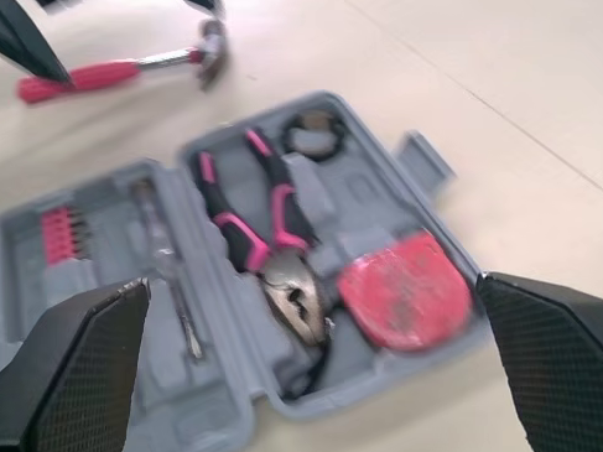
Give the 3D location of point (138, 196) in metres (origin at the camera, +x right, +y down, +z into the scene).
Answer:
(-0.105, -0.019, 0.312)

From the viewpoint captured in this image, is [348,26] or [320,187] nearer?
[320,187]

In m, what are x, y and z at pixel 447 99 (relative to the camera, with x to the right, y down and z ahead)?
(0.106, -0.091, 0.367)

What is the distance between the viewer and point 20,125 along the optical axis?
0.392 meters

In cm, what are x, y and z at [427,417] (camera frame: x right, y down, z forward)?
(5.9, 9.0, 22.8)

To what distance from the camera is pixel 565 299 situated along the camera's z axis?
78 mm

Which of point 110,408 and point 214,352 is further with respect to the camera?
point 214,352

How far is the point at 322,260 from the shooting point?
0.270 metres

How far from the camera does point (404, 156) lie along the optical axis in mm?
298

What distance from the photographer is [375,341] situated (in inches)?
9.36

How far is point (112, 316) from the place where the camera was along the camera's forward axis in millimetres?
75

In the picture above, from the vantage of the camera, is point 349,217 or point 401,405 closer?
point 401,405

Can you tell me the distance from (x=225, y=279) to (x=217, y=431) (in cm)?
7.8

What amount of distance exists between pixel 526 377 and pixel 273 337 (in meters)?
0.167

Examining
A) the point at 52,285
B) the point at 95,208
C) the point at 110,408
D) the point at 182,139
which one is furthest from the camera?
the point at 182,139

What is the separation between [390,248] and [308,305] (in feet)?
0.180

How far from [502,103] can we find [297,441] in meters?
0.273

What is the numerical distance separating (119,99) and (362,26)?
0.712 feet

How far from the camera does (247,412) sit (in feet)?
0.716

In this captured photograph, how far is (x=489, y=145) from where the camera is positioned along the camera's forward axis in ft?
1.097

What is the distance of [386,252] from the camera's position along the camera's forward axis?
26.4cm

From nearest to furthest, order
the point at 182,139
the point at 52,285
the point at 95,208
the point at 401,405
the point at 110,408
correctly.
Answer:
the point at 110,408, the point at 401,405, the point at 52,285, the point at 95,208, the point at 182,139

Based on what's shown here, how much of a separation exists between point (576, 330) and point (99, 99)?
1.343 feet
